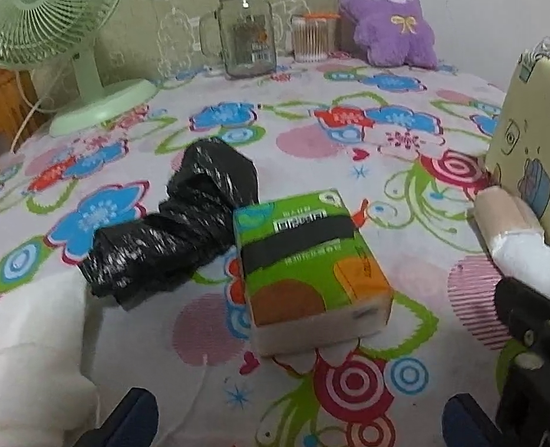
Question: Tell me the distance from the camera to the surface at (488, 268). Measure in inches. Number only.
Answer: 6.3

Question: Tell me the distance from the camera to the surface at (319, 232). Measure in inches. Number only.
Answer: 5.9

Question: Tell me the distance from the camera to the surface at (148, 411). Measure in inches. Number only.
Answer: 3.8

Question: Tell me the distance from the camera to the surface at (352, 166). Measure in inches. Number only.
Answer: 9.8

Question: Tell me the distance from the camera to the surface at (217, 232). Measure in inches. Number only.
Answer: 7.0

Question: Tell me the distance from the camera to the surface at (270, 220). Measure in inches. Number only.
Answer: 6.4

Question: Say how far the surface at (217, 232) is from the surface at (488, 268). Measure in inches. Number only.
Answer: 5.4

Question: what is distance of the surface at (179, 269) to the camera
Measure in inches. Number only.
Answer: 6.6

